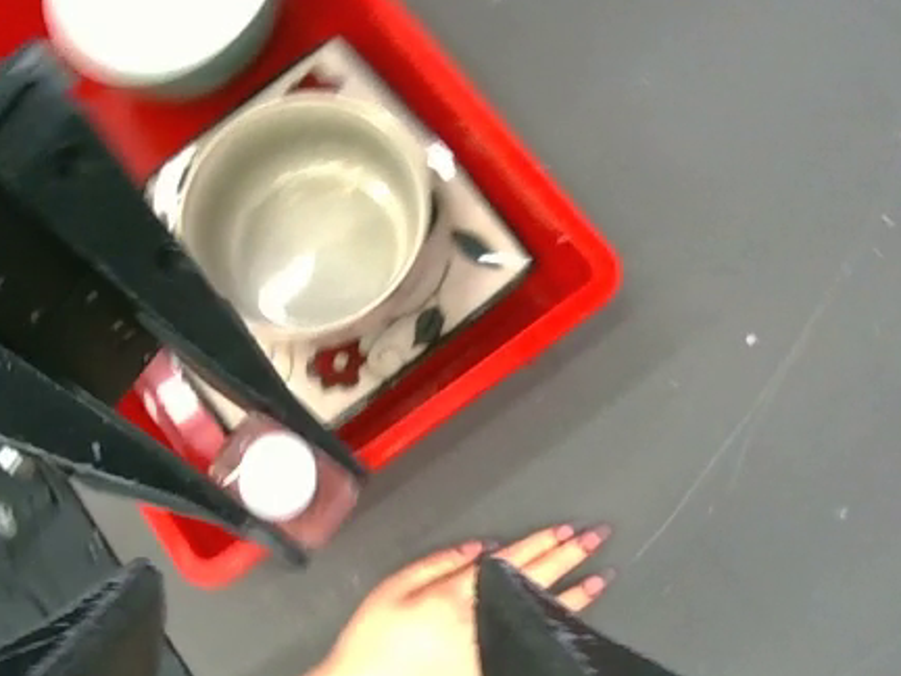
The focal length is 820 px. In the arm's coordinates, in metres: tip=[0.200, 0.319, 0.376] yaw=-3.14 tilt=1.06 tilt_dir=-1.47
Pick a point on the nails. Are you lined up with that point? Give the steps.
Nails: pixel (595, 539)
Where the gripper would land, going straight down: (421, 602)
Offset right in the picture ≈ 0.102 m
Offset up in the picture ≈ 0.038 m
Picture right, in the arm's axes = (cos(yaw), sin(yaw)) = (cos(-3.14), sin(-3.14)) = (-1.000, -0.002)
Picture up, in the arm's axes = (-sin(yaw), cos(yaw)) = (0.002, -1.000)
Move = offset right × picture right + offset up × picture up = 0.102 × (-1.000, -0.002) + 0.038 × (0.002, -1.000) = (-0.102, -0.038) m
Goal = tip + move = (0.200, 0.319) + (-0.102, -0.038) = (0.098, 0.281) m
Length of the move = √((-0.102)² + (-0.038)²) = 0.109 m
Lined up (within 0.02 m)? 0.109 ≥ 0.02, so no
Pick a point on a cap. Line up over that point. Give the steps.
Cap: pixel (278, 474)
Where the gripper would land, going straight down: (421, 602)
Offset right in the picture ≈ -0.018 m
Offset up in the picture ≈ 0.026 m
Picture right, in the arm's axes = (cos(yaw), sin(yaw)) = (cos(-3.14), sin(-3.14)) = (-1.000, -0.002)
Picture up, in the arm's axes = (-sin(yaw), cos(yaw)) = (0.002, -1.000)
Move = offset right × picture right + offset up × picture up = -0.018 × (-1.000, -0.002) + 0.026 × (0.002, -1.000) = (0.018, -0.026) m
Goal = tip + move = (0.200, 0.319) + (0.018, -0.026) = (0.218, 0.293) m
Length of the move = √(0.018² + (-0.026)²) = 0.032 m
Already lined up (within 0.02 m)? 0.032 ≥ 0.02, so no
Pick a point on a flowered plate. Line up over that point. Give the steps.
Flowered plate: pixel (476, 270)
Where the gripper would land, going straight down: (421, 602)
Offset right in the picture ≈ 0.036 m
Offset up in the picture ≈ 0.197 m
Picture right, in the arm's axes = (cos(yaw), sin(yaw)) = (cos(-3.14), sin(-3.14)) = (-1.000, -0.002)
Picture up, in the arm's axes = (-sin(yaw), cos(yaw)) = (0.002, -1.000)
Move = offset right × picture right + offset up × picture up = 0.036 × (-1.000, -0.002) + 0.197 × (0.002, -1.000) = (-0.036, -0.197) m
Goal = tip + move = (0.200, 0.319) + (-0.036, -0.197) = (0.164, 0.122) m
Length of the move = √((-0.036)² + (-0.197)²) = 0.200 m
Already lined up (within 0.02 m)? 0.200 ≥ 0.02, so no
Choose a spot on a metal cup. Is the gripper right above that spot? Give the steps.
Metal cup: pixel (299, 218)
Where the gripper would land, going straight down: (421, 602)
Offset right in the picture ≈ -0.074 m
Offset up in the picture ≈ 0.238 m
Picture right, in the arm's axes = (cos(yaw), sin(yaw)) = (cos(-3.14), sin(-3.14)) = (-1.000, -0.002)
Picture up, in the arm's axes = (-sin(yaw), cos(yaw)) = (0.002, -1.000)
Move = offset right × picture right + offset up × picture up = -0.074 × (-1.000, -0.002) + 0.238 × (0.002, -1.000) = (0.074, -0.238) m
Goal = tip + move = (0.200, 0.319) + (0.074, -0.238) = (0.274, 0.081) m
Length of the move = √(0.074² + (-0.238)²) = 0.249 m
Lined up (within 0.02 m)? 0.249 ≥ 0.02, so no
